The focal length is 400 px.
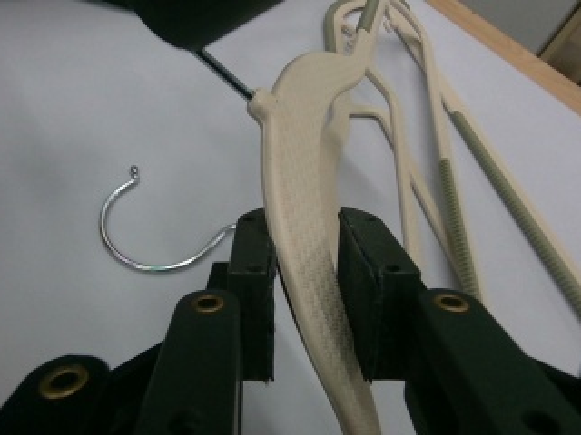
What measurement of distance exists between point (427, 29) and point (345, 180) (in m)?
0.19

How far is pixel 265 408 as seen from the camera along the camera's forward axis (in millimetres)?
126

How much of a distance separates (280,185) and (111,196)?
0.10 m

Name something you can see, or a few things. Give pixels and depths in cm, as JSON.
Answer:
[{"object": "loose-looking shiny hook", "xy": [155, 269], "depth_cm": 14.5}]

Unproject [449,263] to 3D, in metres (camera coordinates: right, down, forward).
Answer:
(0.071, 0.021, 0.180)

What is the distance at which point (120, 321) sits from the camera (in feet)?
0.43

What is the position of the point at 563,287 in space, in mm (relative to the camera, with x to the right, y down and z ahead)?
(125, 32, 185)

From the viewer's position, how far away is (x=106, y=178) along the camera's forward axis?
0.540 feet

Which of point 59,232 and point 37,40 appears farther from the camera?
point 37,40

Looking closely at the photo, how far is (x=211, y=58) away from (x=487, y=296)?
19.2 cm

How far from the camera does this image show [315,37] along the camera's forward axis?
0.889 ft

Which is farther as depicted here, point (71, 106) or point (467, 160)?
point (467, 160)

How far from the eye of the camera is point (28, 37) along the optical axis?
0.677 ft

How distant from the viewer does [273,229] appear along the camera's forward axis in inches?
3.36

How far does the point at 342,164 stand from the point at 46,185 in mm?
135

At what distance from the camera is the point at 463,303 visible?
0.228 ft

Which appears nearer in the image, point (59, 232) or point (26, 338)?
point (26, 338)

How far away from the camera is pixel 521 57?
0.37m
